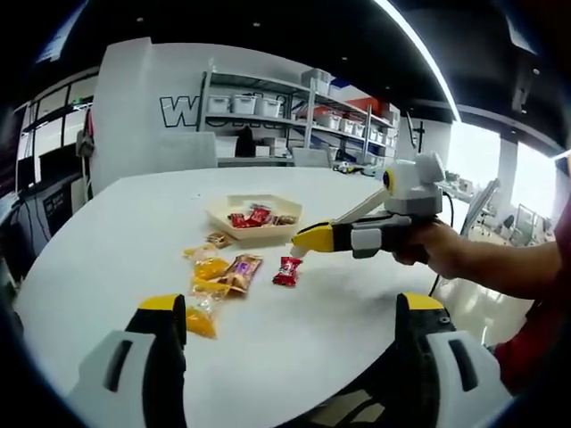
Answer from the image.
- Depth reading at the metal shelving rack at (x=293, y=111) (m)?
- Approximately 2.94 meters
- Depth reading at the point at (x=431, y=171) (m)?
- Approximately 0.16 meters
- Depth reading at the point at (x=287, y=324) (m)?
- Approximately 0.18 meters
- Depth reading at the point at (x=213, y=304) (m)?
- Approximately 0.18 meters
